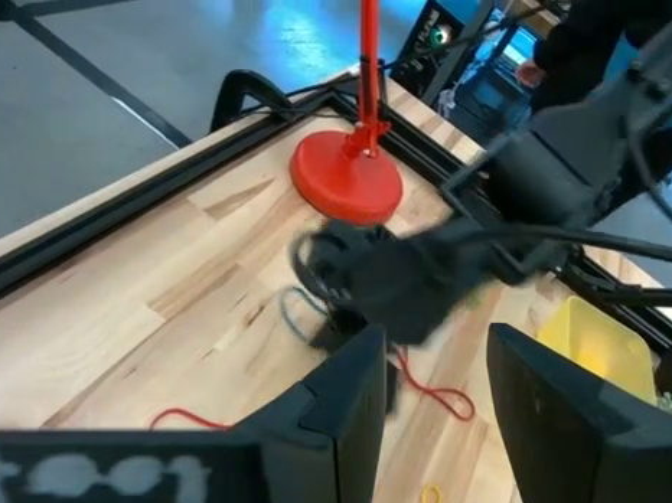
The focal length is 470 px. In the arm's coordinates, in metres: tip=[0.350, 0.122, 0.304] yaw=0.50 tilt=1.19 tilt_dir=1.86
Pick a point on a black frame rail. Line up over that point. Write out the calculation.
Black frame rail: pixel (16, 267)
Where the gripper would land: below the image
Offset right in the image: about -0.201 m
Offset up in the image: about 0.187 m
Image right, in the arm's axes = (cos(yaw), sin(yaw)) = (cos(0.50), sin(0.50)) = (0.878, 0.479)
Image up, in the arm's axes = (-sin(yaw), cos(yaw)) = (-0.479, 0.878)
Move = offset right * image right + offset up * image up = -0.201 * (0.878, 0.479) + 0.187 * (-0.479, 0.878) = (-0.266, 0.068) m
New position = tip + move = (0.350, 0.122) + (-0.266, 0.068) = (0.084, 0.190) m
Length of the move = sqrt((-0.266)^2 + 0.068^2) = 0.275 m
Lined up before moving (within 0.02 m)? 0.275 >= 0.02, so no
